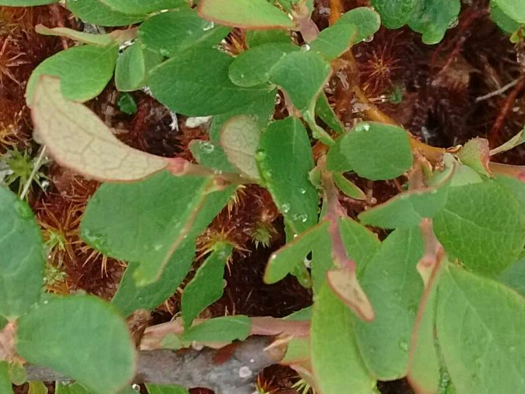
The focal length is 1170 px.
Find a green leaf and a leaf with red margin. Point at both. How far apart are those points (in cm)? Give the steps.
Green leaf: at (505, 357), depth ≈ 14.7 cm
Leaf with red margin: at (86, 138), depth ≈ 14.8 cm
Offset across the image ≈ 5.9 cm
Depth offset = 14.8 − 14.7 = 0.1 cm
Straight-line distance = √(offset across the image² + depth offset²) = √(5.9² + 0.1²) = 5.9 cm
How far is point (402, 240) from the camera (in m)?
0.157
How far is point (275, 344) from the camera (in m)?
0.172
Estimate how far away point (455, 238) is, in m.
0.159
